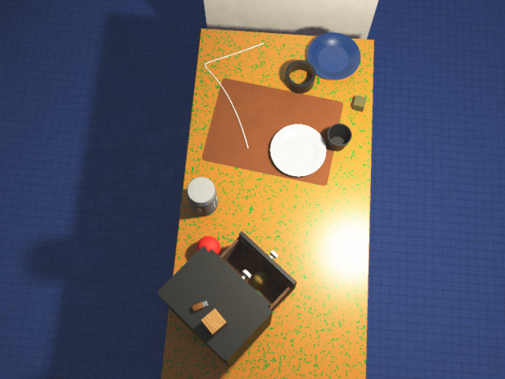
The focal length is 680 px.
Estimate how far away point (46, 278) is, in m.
2.703
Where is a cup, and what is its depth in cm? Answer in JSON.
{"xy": [338, 136], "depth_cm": 217.8}
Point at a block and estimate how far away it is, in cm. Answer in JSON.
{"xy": [359, 103], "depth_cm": 217.9}
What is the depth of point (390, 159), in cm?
285.4
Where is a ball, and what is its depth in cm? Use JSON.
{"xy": [259, 278], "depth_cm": 198.4}
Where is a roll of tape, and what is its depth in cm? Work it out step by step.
Pixel: (300, 66)
Edge pixels: (300, 60), (300, 93)
Apparent span = 93 - 60 = 33 px
Actual span ≈ 10.9 cm
Distance from the camera = focal length · actual span / apparent span = 680 · 10.9 / 33 = 224.6 cm
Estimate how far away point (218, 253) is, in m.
2.021
